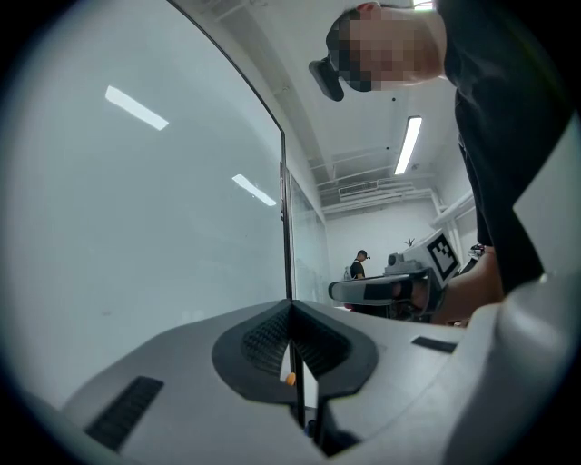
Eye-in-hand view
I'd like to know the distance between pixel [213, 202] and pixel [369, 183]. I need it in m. approximately 3.333 meters
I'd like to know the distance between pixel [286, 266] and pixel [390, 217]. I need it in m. approximately 3.875 meters
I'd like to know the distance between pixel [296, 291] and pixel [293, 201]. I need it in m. approximately 0.985 meters
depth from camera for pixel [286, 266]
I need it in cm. approximately 28.4 centimeters
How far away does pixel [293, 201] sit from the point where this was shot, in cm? approximately 156.1 centimeters
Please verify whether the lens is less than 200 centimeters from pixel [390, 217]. no
